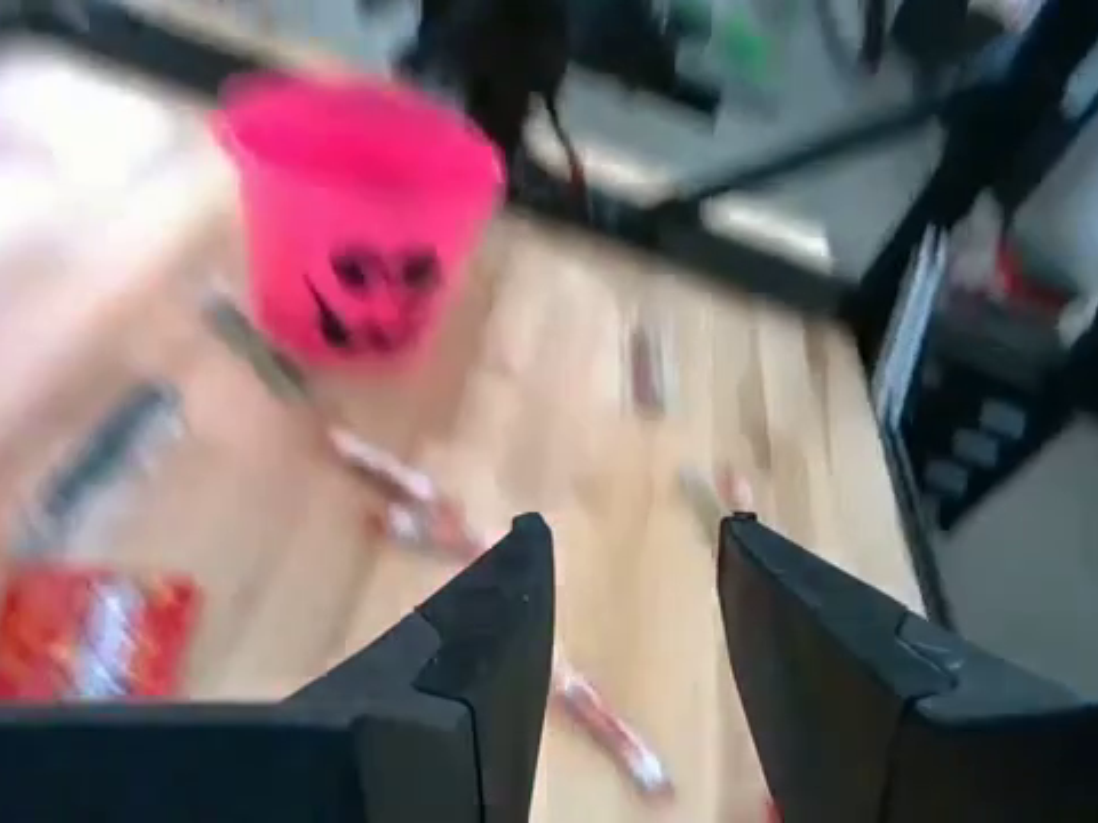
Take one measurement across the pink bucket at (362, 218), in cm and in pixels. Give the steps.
Real size ≈ 17.5 cm
Opposite edges: (359, 76), (359, 369)
Size in pixels = 369 - 76 = 293 px
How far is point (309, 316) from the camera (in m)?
0.409
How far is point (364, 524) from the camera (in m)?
0.369
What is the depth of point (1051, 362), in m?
0.697
